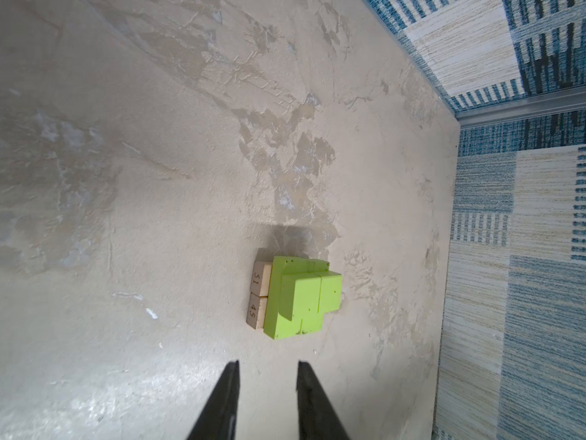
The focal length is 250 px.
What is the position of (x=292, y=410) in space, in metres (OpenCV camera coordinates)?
(-0.003, 0.185, 0.262)

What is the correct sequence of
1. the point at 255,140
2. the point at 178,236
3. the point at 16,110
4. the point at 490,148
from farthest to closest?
the point at 490,148 → the point at 255,140 → the point at 178,236 → the point at 16,110

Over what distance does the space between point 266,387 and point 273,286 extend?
0.101 m

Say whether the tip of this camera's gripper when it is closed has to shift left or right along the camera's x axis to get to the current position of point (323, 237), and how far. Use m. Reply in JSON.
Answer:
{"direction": "right", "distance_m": 0.043}

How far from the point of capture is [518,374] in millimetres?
571

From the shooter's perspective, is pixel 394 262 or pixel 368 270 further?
pixel 394 262

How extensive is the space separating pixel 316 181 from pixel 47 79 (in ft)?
0.706

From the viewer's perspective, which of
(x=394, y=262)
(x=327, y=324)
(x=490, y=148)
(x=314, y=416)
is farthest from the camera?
(x=490, y=148)

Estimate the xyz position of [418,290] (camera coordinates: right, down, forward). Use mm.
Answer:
(236, 125, 500)

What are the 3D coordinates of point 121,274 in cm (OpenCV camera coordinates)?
(-10.6, 3.1, 14.2)

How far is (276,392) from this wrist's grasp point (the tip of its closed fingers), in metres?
0.185

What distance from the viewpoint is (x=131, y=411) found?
152 mm

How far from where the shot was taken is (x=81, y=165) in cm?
12.4

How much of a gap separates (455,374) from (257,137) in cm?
71.9

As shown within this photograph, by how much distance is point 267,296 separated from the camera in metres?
0.208

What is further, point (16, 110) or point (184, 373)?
point (184, 373)

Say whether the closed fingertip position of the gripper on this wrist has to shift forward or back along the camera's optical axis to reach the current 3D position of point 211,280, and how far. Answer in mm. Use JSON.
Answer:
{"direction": "forward", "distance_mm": 91}

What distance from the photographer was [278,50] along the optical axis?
21.7 cm

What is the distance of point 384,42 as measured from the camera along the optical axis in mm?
349

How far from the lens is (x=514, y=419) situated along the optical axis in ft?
1.868

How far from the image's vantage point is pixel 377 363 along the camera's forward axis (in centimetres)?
39.5

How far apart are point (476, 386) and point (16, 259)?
0.810 m

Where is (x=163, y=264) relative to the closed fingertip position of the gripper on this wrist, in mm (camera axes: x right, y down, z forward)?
(-78, -20, 65)

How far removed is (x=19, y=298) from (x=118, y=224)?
55mm

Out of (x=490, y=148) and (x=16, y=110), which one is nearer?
(x=16, y=110)

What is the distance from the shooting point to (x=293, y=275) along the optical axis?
196 mm

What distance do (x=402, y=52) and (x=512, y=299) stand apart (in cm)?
53.5
